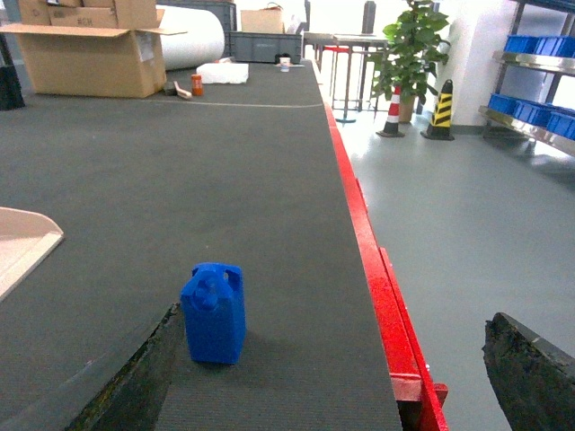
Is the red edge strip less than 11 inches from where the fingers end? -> no
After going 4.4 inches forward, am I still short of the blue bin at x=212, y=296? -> yes
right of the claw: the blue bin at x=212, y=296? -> no
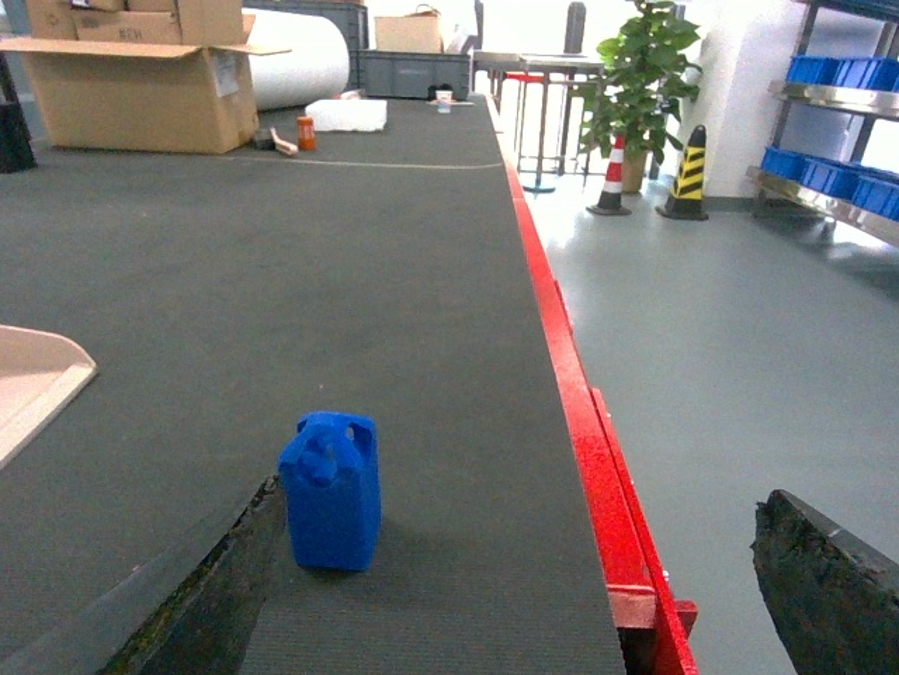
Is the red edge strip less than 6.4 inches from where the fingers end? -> no
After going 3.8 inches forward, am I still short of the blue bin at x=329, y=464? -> yes
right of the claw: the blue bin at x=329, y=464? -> no
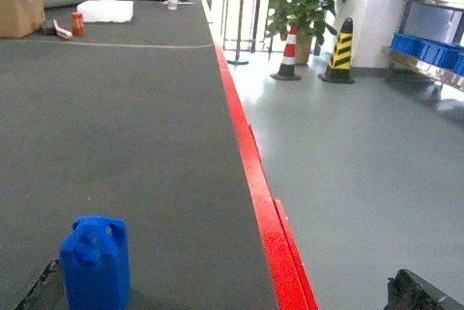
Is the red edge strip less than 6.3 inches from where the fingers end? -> no
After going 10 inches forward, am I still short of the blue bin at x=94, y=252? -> no
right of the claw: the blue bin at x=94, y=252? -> no
